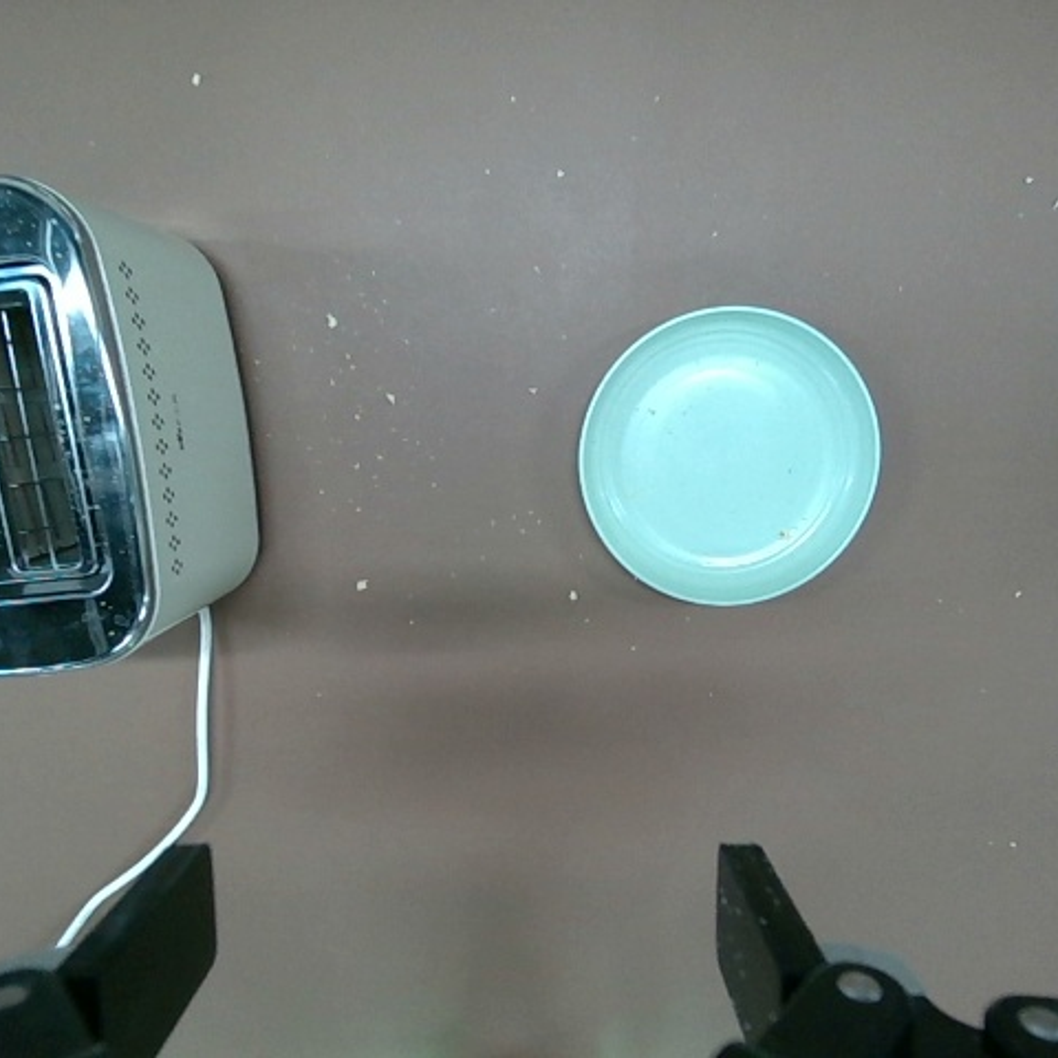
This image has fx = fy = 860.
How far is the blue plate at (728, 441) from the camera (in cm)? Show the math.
Actual span: about 19.9 cm
Edges: (729, 307), (729, 605)
Span in pixels = 605 - 307 = 298 px
Depth = focal length * actual span / span in pixels = 860 * 19.9 / 298 = 57.4 cm
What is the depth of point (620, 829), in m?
0.639
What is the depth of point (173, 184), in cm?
57.1
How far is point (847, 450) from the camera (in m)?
0.568
